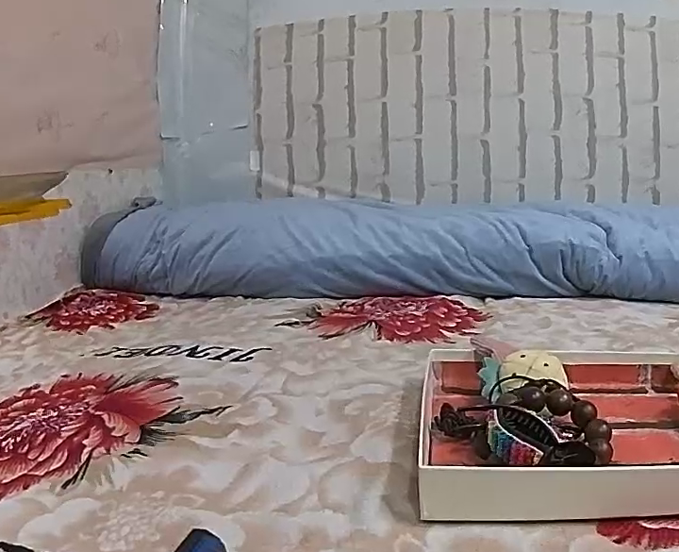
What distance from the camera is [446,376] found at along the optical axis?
52.5cm

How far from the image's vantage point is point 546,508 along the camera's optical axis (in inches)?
11.41

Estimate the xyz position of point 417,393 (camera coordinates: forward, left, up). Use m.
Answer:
(0.499, -0.067, -0.102)

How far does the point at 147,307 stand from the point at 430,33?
2.924 ft

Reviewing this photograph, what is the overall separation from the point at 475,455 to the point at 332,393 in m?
0.180

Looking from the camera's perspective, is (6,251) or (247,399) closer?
(247,399)

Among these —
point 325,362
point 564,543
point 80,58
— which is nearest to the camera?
point 564,543

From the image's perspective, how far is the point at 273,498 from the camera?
0.346 meters

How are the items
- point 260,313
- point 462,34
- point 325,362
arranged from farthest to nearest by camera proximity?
point 462,34 → point 260,313 → point 325,362

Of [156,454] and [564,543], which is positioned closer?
[564,543]

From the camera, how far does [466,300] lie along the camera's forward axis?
36.72 inches

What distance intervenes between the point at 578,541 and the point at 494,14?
1292 mm

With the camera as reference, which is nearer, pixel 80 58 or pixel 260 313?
pixel 260 313

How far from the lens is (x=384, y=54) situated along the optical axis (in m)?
1.362

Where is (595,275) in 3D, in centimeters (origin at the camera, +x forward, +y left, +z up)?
(88.2, -41.1, 0.9)

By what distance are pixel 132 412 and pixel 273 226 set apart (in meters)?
0.604

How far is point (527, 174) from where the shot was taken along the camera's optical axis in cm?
131.1

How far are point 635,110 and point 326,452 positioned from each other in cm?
119.1

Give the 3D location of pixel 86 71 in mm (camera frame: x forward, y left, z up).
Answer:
(1136, 565, 455)

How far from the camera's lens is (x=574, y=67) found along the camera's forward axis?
124.4cm

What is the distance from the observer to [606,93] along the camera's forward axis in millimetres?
1232

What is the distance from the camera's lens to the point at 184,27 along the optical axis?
1.448 metres

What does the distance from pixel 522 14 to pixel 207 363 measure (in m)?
1.109
